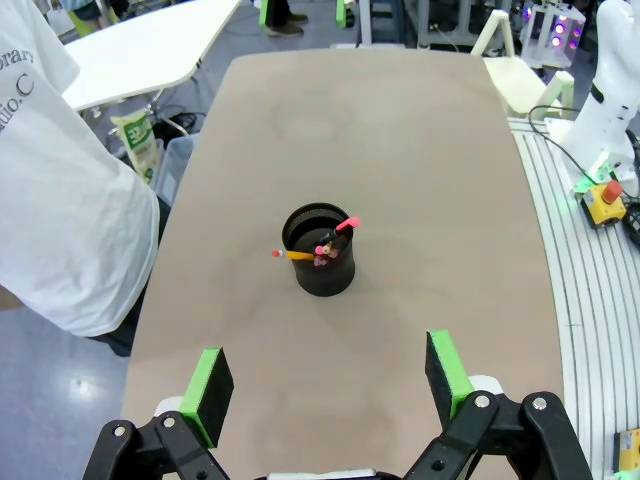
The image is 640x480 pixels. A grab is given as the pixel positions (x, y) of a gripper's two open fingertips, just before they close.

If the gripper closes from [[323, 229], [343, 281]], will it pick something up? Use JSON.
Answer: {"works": true}

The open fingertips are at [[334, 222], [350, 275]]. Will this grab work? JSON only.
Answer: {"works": true}

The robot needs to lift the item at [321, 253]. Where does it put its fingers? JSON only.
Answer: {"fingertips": [[290, 282], [296, 246]]}

